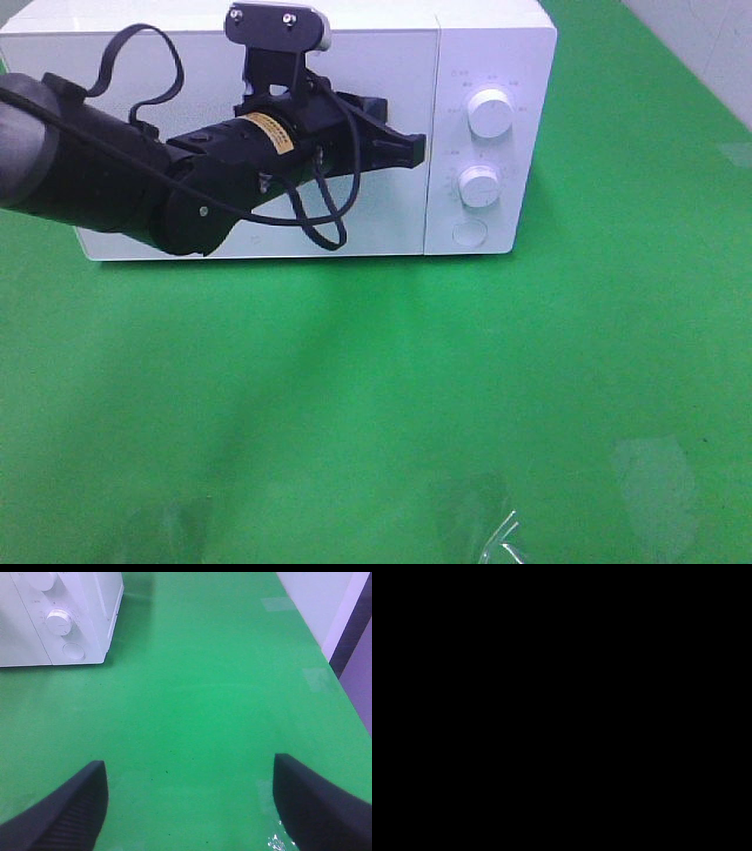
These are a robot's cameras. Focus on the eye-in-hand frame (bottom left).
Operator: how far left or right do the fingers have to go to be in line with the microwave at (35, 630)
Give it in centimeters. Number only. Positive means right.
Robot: -23
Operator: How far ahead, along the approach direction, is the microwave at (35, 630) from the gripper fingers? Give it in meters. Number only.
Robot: 0.38
